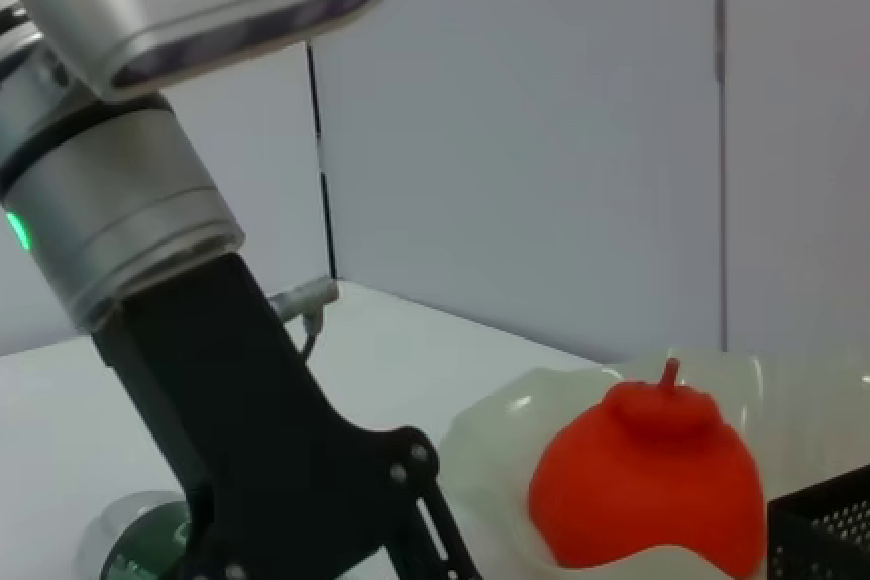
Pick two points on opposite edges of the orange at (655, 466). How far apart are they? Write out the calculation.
Actual size: about 7.8 cm
Endpoints: (542, 457), (757, 474)
Size in pixels = sqrt((757 - 542)^2 + (474 - 457)^2) = 216 px
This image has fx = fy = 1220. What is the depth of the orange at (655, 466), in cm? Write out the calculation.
Distance = focal length * actual size / size in pixels = 1220 * 7.8 / 216 = 44.1 cm
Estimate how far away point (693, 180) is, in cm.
63.2
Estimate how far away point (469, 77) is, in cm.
77.7
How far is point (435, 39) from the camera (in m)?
0.801
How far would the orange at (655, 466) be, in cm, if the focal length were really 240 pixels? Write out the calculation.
Distance = focal length * actual size / size in pixels = 240 * 7.8 / 216 = 8.7 cm
